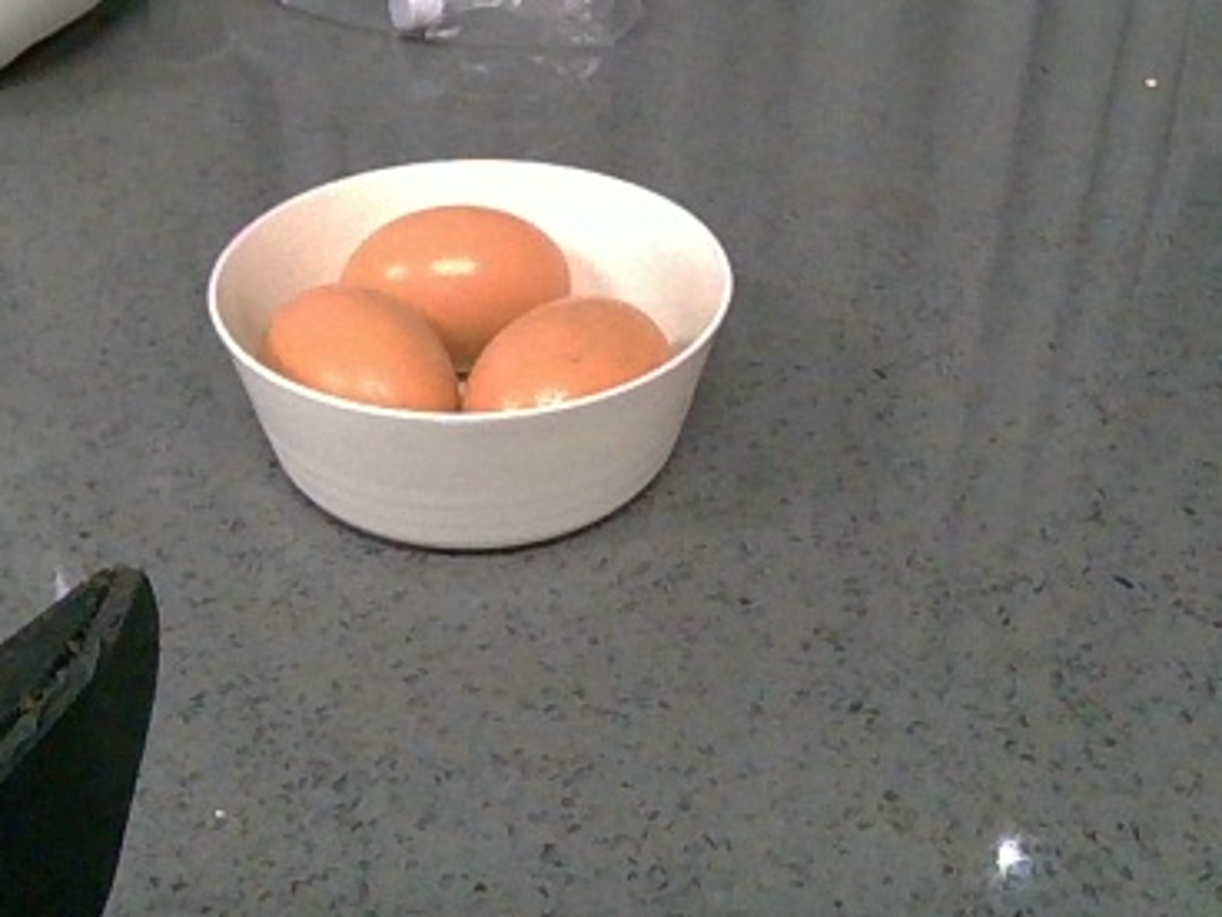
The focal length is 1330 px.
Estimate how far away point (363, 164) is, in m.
0.48
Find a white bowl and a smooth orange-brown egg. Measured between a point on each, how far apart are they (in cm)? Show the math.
White bowl: pixel (469, 483), depth: about 27.1 cm
Smooth orange-brown egg: pixel (350, 343), depth: about 28.7 cm
Offset in the image plane: about 3.9 cm
Depth offset = 28.7 - 27.1 = 1.6 cm
Distance = sqrt(offset in the image plane^2 + depth offset^2) = sqrt(3.9^2 + 1.6^2) = 4.2 cm
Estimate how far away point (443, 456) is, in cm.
26.4
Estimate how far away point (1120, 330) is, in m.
0.38
